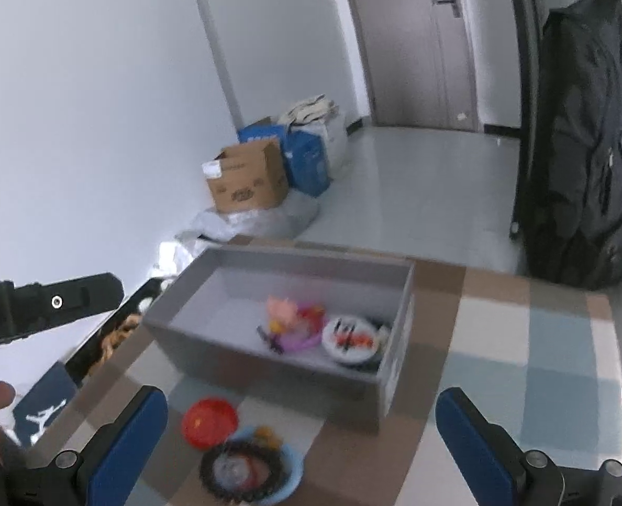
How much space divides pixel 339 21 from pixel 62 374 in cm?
257.5

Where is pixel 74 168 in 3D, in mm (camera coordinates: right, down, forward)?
(-711, -286, 767)

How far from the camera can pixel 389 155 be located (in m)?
1.796

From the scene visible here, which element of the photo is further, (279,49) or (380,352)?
(279,49)

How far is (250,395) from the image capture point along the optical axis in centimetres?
20.9

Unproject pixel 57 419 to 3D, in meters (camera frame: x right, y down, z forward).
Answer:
(-0.247, 0.150, 0.208)

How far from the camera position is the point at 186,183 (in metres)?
1.146

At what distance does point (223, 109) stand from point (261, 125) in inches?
9.51

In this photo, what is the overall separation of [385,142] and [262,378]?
6.816ft

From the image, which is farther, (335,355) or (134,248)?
(134,248)

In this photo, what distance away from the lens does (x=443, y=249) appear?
996 mm

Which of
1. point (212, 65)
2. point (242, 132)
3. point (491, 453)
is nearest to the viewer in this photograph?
point (491, 453)

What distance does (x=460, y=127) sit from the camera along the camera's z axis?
207.9cm

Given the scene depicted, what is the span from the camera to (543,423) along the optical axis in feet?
0.470

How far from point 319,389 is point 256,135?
50.59 inches

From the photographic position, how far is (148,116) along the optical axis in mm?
953

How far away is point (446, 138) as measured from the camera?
1.956 meters

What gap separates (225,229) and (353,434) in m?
1.036

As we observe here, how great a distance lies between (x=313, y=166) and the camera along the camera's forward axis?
138.4 cm

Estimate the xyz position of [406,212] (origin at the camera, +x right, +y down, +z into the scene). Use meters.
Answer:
(0.376, -0.167, 1.236)

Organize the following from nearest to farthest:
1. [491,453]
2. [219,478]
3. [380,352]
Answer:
1. [491,453]
2. [219,478]
3. [380,352]

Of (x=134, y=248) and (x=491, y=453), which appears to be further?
(x=134, y=248)

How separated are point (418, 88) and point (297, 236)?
5.493ft
